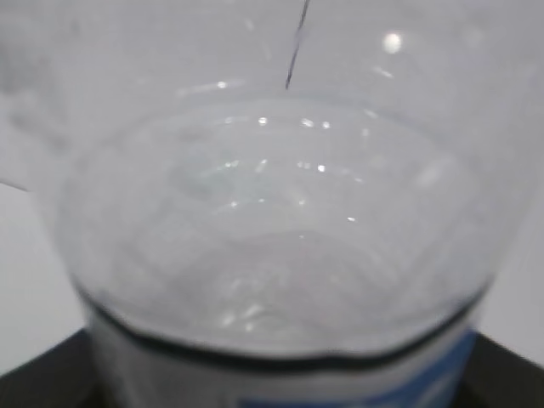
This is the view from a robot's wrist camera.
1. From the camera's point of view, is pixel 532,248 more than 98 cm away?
no
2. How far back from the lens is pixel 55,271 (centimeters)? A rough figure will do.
47 cm
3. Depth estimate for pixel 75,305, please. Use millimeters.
435 mm
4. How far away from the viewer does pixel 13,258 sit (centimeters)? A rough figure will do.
48 cm
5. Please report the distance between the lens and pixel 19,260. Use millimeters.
477 mm
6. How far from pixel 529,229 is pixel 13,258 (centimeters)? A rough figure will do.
57 cm
